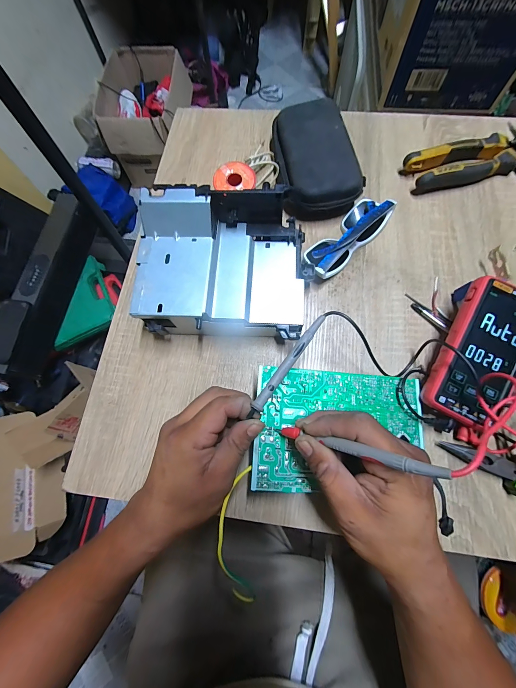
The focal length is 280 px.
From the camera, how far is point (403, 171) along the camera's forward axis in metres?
0.398

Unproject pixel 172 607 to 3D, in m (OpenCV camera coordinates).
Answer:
(-0.109, 0.336, 0.353)

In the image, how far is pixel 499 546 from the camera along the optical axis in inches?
10.44

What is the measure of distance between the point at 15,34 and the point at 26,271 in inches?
38.02

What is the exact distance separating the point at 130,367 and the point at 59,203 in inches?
30.51

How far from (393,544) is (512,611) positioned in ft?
3.089

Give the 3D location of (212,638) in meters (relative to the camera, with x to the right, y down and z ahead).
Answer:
(-0.054, 0.350, 0.329)

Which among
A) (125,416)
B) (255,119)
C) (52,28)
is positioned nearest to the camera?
(125,416)

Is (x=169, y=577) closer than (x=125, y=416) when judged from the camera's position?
No

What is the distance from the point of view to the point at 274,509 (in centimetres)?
28.3

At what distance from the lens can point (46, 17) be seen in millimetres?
1035

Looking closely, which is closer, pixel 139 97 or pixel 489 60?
pixel 489 60

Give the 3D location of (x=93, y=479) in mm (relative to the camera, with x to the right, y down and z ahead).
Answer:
(-176, 145, 296)

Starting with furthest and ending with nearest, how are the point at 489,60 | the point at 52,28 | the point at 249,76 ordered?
the point at 249,76
the point at 52,28
the point at 489,60

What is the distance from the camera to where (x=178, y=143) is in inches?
17.47

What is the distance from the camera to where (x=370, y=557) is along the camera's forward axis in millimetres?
201

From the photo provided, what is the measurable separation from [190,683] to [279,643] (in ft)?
0.358

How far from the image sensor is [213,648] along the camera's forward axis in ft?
1.062

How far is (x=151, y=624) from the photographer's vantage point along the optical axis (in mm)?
355

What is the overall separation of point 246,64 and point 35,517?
209.1cm

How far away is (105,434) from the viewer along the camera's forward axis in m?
0.310

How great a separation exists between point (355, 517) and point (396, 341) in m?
0.209

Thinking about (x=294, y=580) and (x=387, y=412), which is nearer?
(x=387, y=412)
